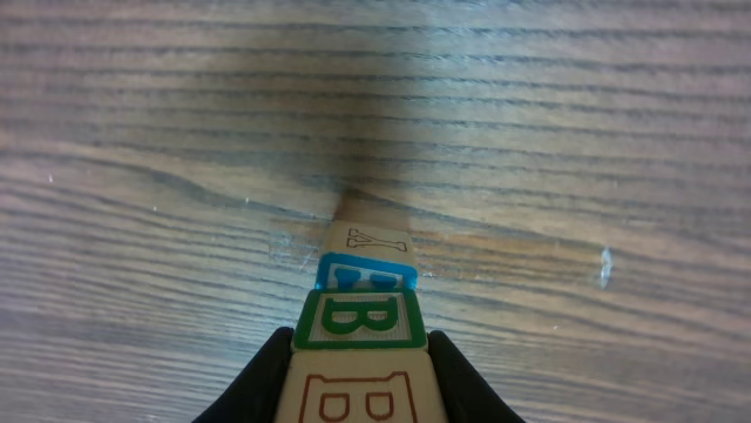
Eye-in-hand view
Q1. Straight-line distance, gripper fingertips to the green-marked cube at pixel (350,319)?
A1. Approx. 1.1 cm.

